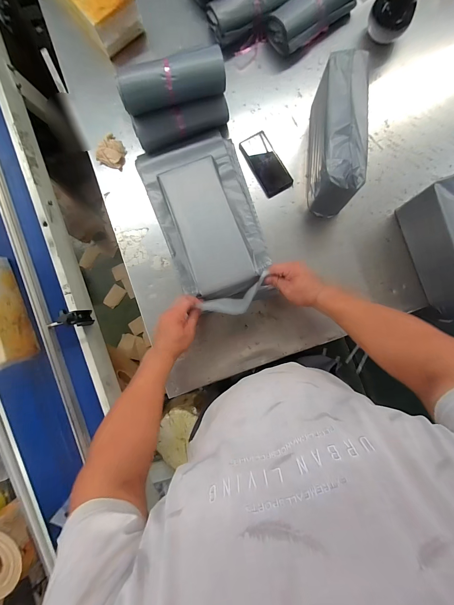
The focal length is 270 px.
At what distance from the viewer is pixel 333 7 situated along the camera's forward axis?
70.6 centimetres

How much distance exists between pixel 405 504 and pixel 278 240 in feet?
1.948

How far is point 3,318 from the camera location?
2.472 ft

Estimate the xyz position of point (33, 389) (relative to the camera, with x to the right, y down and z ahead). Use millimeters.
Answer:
(-647, 291, 900)

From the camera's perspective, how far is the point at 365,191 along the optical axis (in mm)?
696

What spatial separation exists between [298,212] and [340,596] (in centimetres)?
69.3

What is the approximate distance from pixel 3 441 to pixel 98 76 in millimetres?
1158

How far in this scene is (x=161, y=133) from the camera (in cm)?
68.6

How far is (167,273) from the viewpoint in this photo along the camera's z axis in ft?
2.278

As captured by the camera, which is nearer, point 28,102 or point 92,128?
point 92,128

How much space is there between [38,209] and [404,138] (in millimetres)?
1081

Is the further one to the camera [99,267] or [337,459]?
[99,267]

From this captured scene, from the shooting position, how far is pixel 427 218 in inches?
23.61

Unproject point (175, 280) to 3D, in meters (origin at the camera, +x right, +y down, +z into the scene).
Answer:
(-0.133, -0.057, 0.690)

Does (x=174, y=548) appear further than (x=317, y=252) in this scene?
No

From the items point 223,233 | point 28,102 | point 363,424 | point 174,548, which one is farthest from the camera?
point 28,102

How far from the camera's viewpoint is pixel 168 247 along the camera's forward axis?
0.694m

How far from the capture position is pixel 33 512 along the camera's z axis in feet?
2.846

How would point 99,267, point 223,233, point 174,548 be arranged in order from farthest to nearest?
1. point 99,267
2. point 223,233
3. point 174,548

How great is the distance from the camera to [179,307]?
55.4 cm

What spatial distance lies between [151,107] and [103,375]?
30.52 inches

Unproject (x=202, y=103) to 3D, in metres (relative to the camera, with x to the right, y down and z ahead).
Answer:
(-0.061, -0.486, 0.657)

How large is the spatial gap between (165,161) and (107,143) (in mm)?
168
